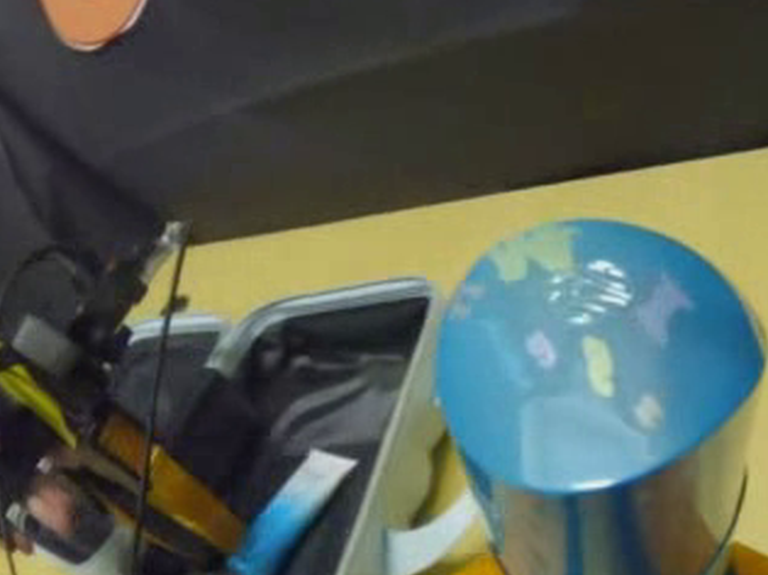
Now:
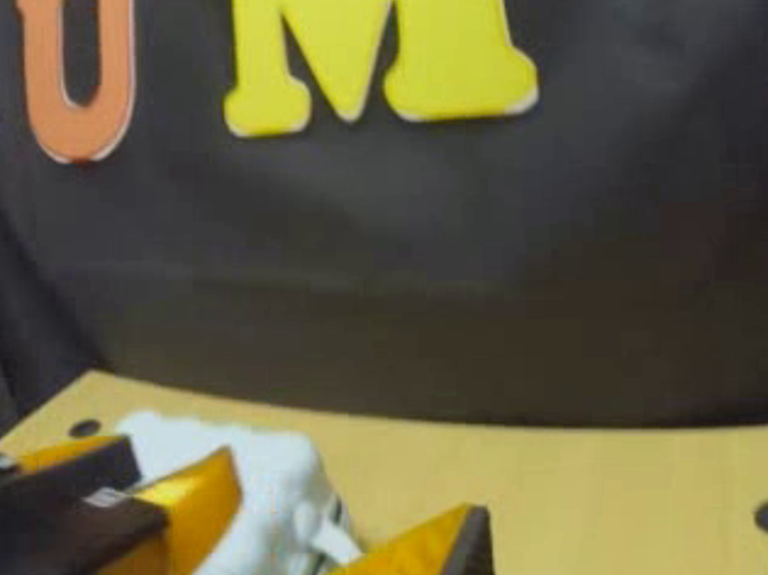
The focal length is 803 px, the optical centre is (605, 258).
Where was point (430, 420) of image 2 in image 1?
[529, 171]
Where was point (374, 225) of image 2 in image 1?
out of view
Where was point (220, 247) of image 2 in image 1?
[271, 38]
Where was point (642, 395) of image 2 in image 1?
[748, 106]
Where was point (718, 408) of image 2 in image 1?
out of view
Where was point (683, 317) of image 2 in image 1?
out of view
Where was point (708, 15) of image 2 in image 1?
out of view
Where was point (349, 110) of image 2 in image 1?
out of view
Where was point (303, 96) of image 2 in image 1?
out of view
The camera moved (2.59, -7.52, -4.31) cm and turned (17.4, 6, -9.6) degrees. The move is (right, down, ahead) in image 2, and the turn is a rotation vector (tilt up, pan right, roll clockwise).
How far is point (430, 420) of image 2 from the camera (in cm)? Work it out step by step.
In image 1: (529, 171)
Lens distortion: too large to triangulate
Depth ≈ 86.7 cm
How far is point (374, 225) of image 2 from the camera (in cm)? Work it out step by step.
In image 1: out of view, so can't triangulate
Depth ≈ 78.3 cm
